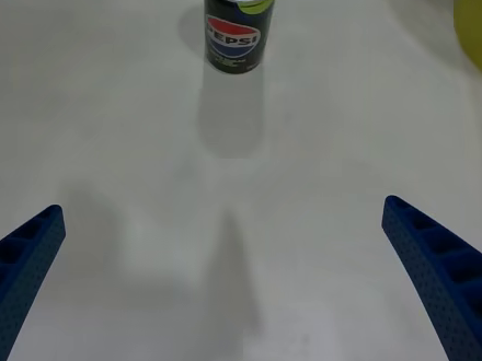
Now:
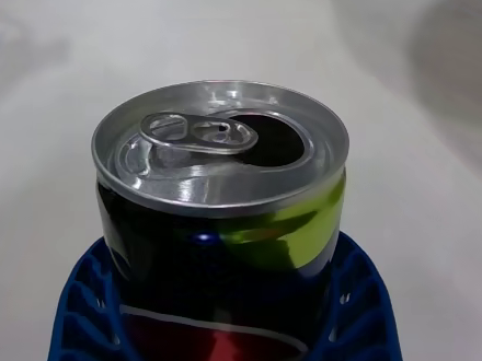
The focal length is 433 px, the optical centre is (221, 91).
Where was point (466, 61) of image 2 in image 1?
out of view
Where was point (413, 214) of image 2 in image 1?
[352, 29]
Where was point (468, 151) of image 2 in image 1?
[396, 6]
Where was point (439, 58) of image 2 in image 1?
out of view
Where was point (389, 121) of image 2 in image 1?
out of view
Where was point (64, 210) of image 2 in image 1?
out of view
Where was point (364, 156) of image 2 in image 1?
out of view
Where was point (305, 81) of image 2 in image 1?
out of view
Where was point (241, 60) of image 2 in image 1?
out of view
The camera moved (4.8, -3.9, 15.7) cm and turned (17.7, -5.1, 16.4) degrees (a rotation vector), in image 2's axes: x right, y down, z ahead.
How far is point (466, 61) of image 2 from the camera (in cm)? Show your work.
Match in image 1: out of view, so can't triangulate
Depth ≈ 28.2 cm
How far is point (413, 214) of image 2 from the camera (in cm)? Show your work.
Match in image 1: (352, 29)
Lens distortion: small
With the camera's turn undone = (352, 29) rotated by (-17.7, 5.1, -16.4) degrees = (389, 121)
Shift in y = 121 - 214 = -93 px
Pixels from centre = 121 - 91 = 30 px
Depth = (focal length × move down - pixels from centre × move ahead) / shift = (433 × (-3.9) - 30 × 15.7) / (-93) = (-1688.7 - 471) / (-93) = -2159.7 / (-93) = 23.2 cm
